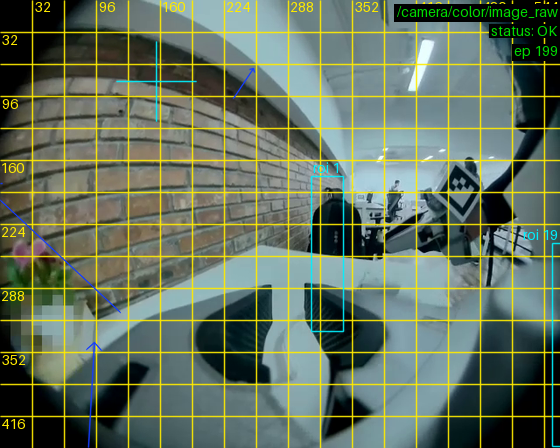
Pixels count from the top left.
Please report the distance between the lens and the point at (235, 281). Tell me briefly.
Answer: Its depth is about 31.9 cm.
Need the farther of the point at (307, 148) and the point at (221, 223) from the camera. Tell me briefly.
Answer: It would be the point at (307, 148).
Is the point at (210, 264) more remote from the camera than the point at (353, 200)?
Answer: no
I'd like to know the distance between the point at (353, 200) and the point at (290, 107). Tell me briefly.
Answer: 246.5 cm
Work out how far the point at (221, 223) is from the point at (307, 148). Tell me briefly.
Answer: Best guess: 97.5 cm.
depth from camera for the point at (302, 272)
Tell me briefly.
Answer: Depth: 35.0 cm.
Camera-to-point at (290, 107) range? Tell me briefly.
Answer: 56.1 cm, roughly.
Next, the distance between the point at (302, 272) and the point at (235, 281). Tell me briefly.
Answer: approx 18.1 cm
